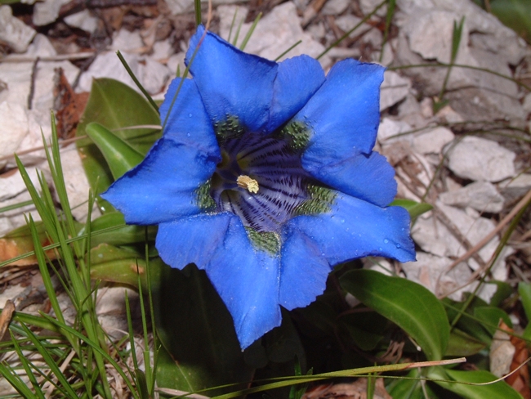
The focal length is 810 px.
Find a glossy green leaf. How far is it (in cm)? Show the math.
Position in the image: (196, 333)
Endpoints: (165, 265), (217, 392)
Size in the image = √((217 − 165)² + (392 − 265)²) = 137 px
Physical size ≈ 2.6 cm
Distance from the camera = focal length × physical size / size in the image = 810 × 2.6 / 137 = 15.4 cm
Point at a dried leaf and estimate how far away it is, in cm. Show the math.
Position in the image: (67, 105)
Endpoints: (61, 68), (70, 136)
Size in the image = √((70 − 61)² + (136 − 68)²) = 69 px
Physical size ≈ 1.6 cm
Distance from the camera = focal length × physical size / size in the image = 810 × 1.6 / 69 = 18.8 cm
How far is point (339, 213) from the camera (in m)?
0.14
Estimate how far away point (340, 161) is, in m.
0.14
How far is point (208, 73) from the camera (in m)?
0.13
